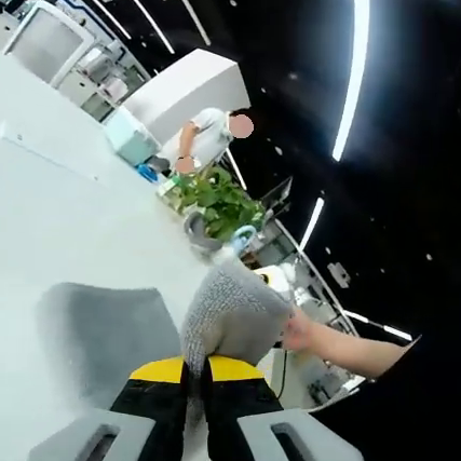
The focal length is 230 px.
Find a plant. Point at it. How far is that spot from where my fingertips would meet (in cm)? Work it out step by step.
Where the fingertips would meet: at (199, 340), depth ≈ 12.4 cm
Plant: at (226, 203), depth ≈ 81.9 cm
Forward = object depth − fingertip depth = 81.9 − 12.4 = 69.5 cm
Right of the fingertips ≈ 8.3 cm
Down from the fingertips ≈ -22.8 cm
Total distance = √(forward² + right² + down²) = √(69.5² + 8.3² + (-22.8)²) = 73.6 cm
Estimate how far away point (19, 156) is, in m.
0.228
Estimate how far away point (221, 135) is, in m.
1.504
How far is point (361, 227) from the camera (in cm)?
322.3
